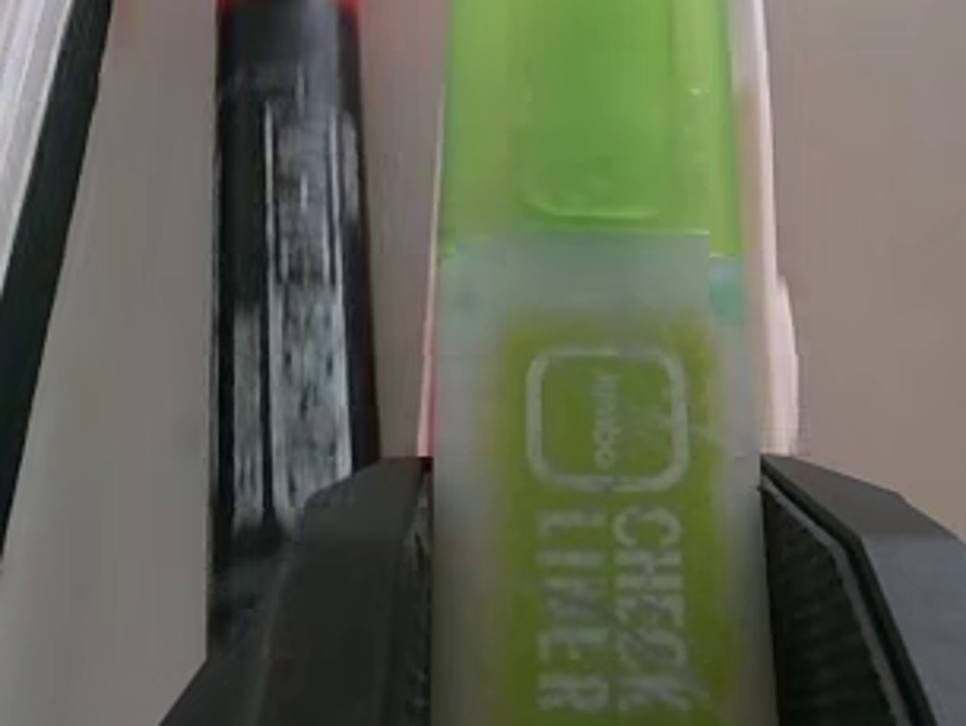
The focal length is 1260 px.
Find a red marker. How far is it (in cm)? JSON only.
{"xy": [283, 220], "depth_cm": 13.5}
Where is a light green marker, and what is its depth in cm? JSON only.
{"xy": [606, 534], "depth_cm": 8.2}
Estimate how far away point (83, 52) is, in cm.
15.4
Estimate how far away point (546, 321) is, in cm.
8.8
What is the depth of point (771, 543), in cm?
8.6
